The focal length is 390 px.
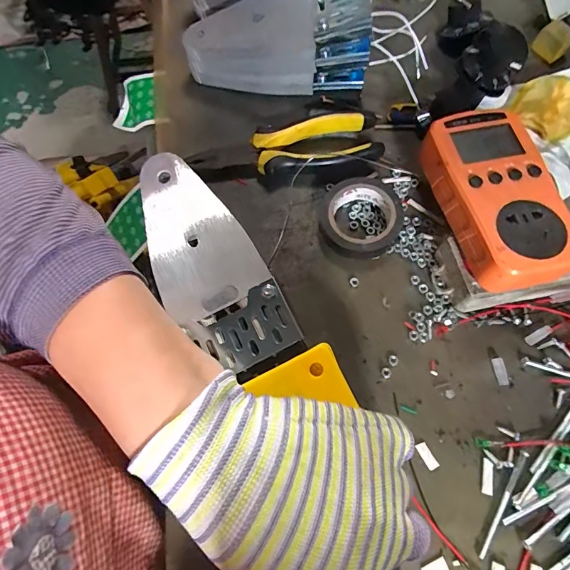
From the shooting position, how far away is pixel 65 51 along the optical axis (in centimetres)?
146.4

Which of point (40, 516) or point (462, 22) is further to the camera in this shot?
point (462, 22)

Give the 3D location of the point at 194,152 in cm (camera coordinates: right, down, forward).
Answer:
(-7.8, -11.3, 33.6)

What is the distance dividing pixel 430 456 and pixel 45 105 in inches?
63.10

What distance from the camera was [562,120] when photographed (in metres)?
0.311

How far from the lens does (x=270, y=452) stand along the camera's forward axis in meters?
0.178

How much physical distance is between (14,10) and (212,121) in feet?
5.422

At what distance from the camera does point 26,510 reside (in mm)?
167

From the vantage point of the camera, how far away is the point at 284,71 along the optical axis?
336mm

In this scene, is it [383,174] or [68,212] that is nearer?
[68,212]

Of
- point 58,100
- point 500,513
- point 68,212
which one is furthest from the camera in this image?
point 58,100

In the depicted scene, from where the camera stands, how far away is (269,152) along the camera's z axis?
325 millimetres

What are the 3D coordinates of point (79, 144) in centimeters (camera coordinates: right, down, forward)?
(-71.3, -48.7, 135.9)

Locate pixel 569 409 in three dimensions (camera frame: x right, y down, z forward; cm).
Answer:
(19.5, 8.5, 26.9)

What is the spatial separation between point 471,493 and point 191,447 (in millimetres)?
192

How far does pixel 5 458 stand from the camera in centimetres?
16.9

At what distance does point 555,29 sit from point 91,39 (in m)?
1.644

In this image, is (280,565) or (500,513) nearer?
(280,565)

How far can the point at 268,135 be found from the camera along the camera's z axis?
32.6 centimetres

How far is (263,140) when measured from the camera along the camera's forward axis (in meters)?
0.327

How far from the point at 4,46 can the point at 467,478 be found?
6.005 feet

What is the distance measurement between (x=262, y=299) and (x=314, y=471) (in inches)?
4.17

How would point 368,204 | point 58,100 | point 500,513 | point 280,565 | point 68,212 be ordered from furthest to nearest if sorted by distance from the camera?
point 58,100 > point 368,204 > point 500,513 > point 68,212 > point 280,565
